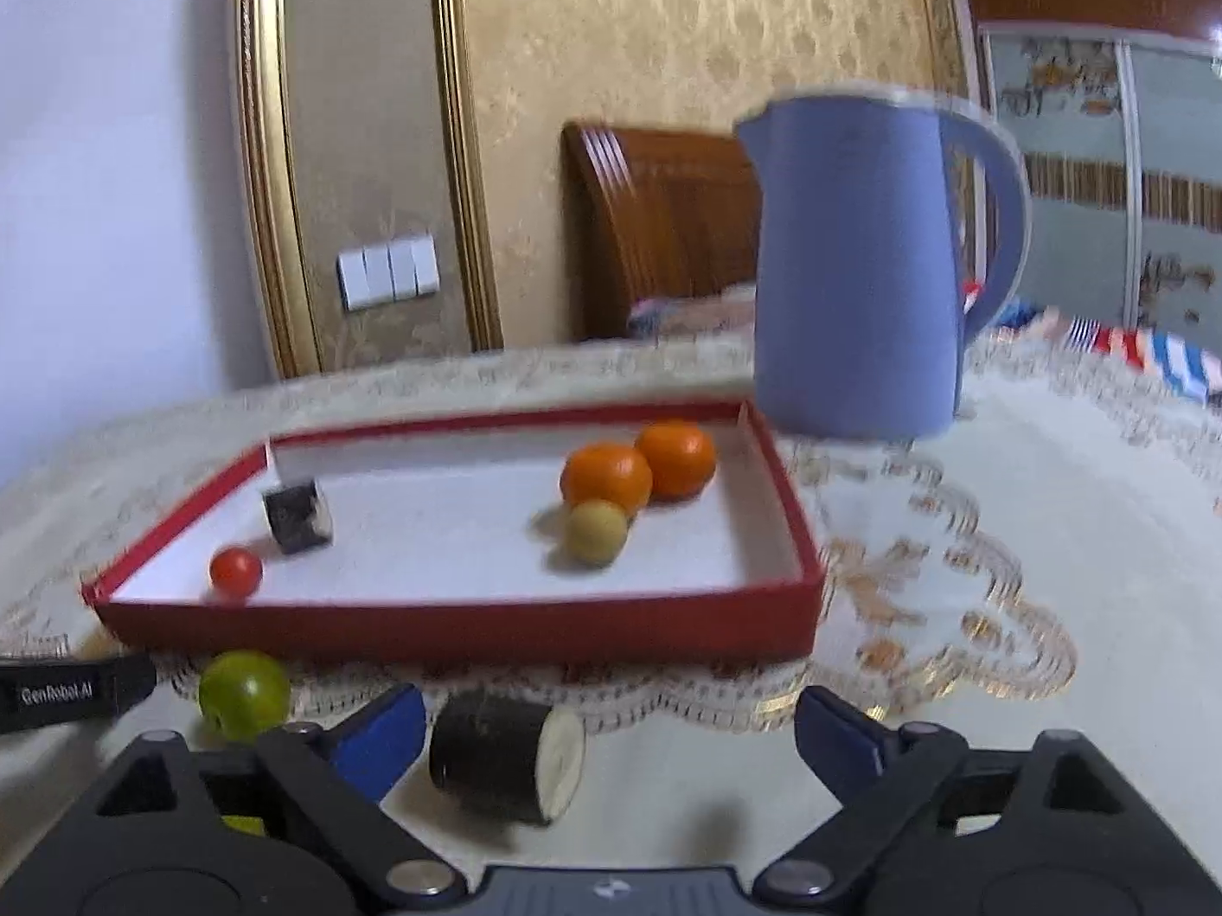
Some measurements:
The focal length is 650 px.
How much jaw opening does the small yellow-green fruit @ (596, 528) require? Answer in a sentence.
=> The small yellow-green fruit @ (596, 528) is approximately 2.7 centimeters in width.
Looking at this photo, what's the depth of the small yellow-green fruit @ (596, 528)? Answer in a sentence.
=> From the lens, the small yellow-green fruit @ (596, 528) is about 27.5 centimeters away.
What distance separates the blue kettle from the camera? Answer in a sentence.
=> Relative to the camera, the blue kettle sits at a depth of 36.9 centimeters.
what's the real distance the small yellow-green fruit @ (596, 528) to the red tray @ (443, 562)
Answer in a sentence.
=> The real-world distance between the small yellow-green fruit @ (596, 528) and the red tray @ (443, 562) is approximately 7.9 centimeters.
